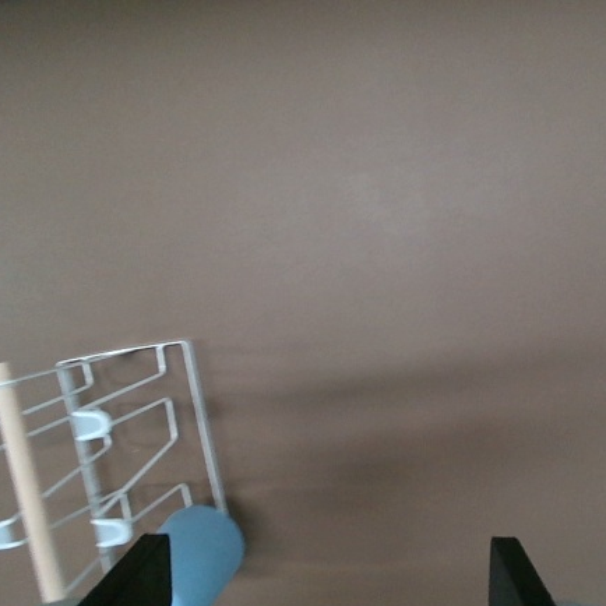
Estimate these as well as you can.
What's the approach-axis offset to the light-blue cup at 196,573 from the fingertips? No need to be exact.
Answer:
Around 0.26 meters to go.
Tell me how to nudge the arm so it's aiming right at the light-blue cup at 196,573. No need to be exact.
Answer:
0.13 meters to the left and 0.15 meters down, then it's aligned.
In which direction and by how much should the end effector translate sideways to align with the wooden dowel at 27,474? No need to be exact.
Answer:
Estimate: 0.22 meters to the left.
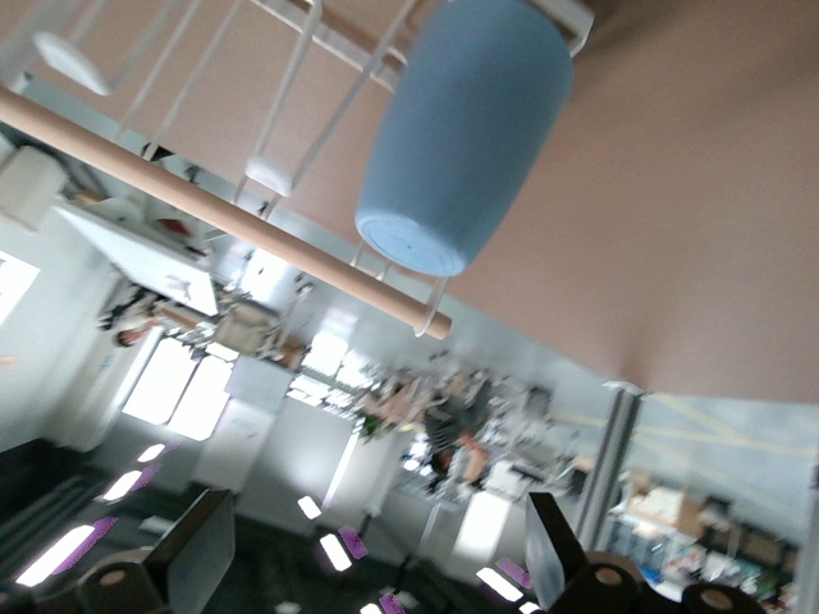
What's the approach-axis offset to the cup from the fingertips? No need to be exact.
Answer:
Around 0.07 meters to go.
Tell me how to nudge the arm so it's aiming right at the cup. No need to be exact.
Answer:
0.03 meters to the right and 0.14 meters up, then it's aligned.
